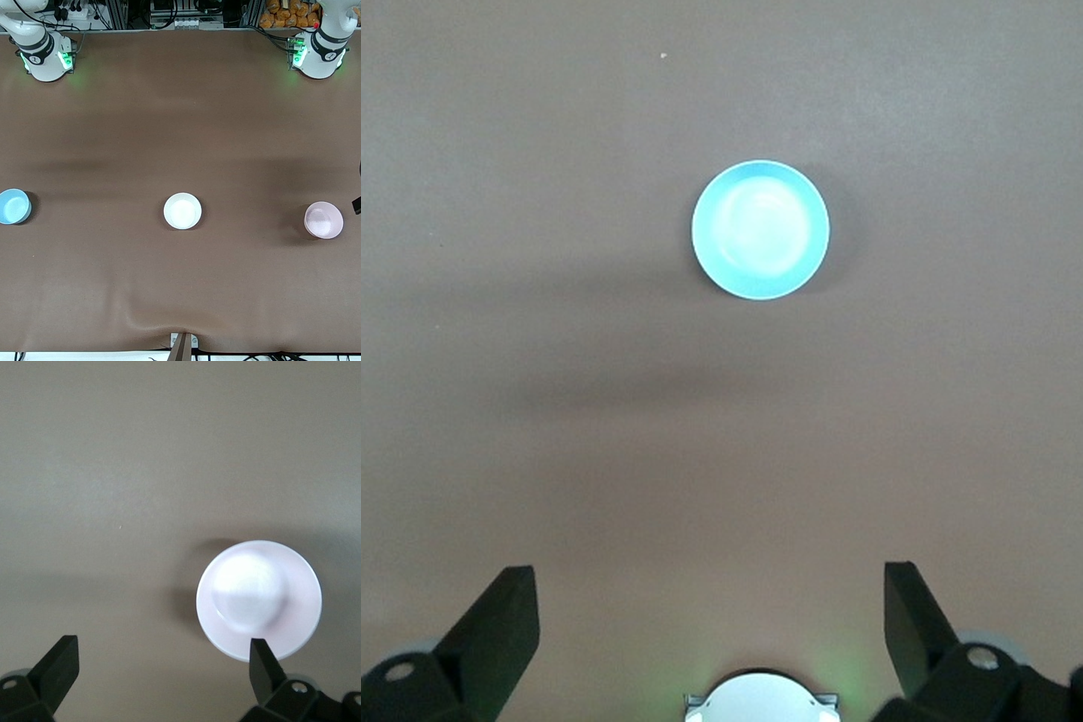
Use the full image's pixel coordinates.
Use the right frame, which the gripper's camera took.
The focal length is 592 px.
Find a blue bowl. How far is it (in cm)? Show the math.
Position in the image: (760, 230)
Opposite edges: (759, 160), (759, 299)
Span in pixels = 299 - 160 = 139 px
Actual span: about 12.3 cm
Depth = focal length * actual span / span in pixels = 592 * 12.3 / 139 = 52.4 cm
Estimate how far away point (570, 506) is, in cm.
65.3
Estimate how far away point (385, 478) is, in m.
0.66
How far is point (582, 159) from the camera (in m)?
0.54
